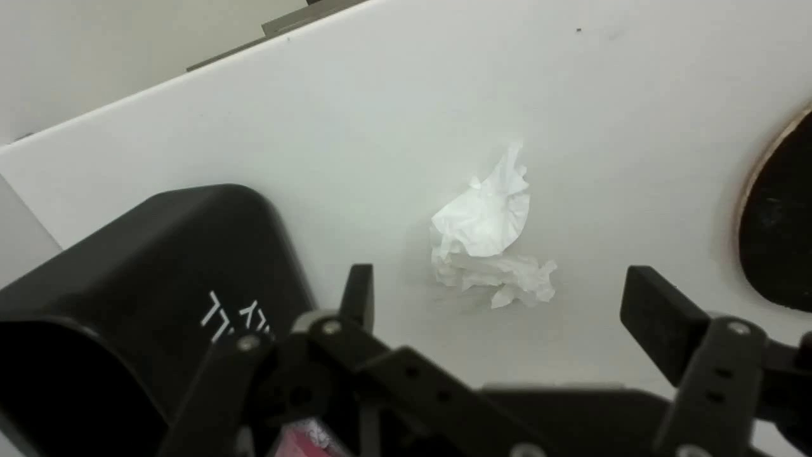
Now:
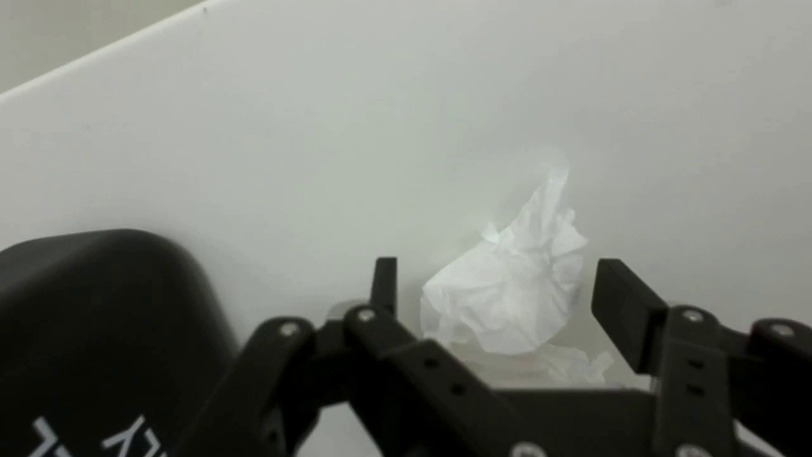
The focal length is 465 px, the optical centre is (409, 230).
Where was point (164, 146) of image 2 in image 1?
[258, 128]
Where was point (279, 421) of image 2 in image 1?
on the gripper
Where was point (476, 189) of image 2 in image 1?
[465, 154]
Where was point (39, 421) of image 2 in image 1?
[212, 292]
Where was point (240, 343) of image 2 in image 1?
[303, 264]
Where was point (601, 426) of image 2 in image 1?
on the gripper
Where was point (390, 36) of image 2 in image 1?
[408, 58]
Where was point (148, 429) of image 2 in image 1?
[259, 309]
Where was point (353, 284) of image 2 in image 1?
[384, 220]
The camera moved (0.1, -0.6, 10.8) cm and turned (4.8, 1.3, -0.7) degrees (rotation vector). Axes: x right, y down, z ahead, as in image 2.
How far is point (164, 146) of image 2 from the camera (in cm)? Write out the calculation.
Same point in image 1: (258, 128)
Lens distortion: small
With the camera's turn undone = (258, 128) rotated by (-4.8, -1.3, 0.7) degrees = (250, 166)
Disparity in x = 250 - 164 = 86 px
Pixels from centre = 250 - 409 = -159 px
Depth = (focal length · move right - pixels from centre · move ahead) / disparity = (465 · 0.1 - (-159) · 10.8) / 86 = (46.5 - (-1717.2)) / 86 = 1763.7 / 86 = 20.5 cm
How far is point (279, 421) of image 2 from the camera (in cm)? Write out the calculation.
Same point in image 1: it moves with the camera, so can't triangulate
Estimated depth ≈ 9.0 cm
